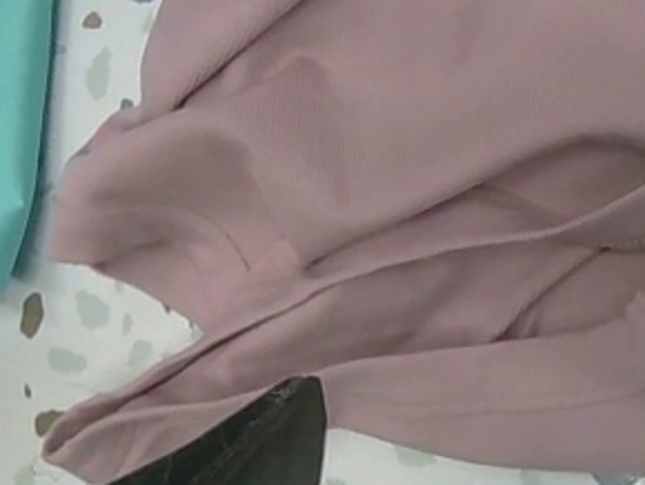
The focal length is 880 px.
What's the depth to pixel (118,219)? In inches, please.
13.5 in.
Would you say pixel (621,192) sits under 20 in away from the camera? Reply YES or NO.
YES
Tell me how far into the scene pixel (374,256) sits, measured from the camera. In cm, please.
29.0 cm, roughly.
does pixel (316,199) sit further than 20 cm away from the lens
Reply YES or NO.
YES
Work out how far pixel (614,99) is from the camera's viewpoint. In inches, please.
It's about 9.8 in away.
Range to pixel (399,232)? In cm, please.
Looks like 28.4 cm.
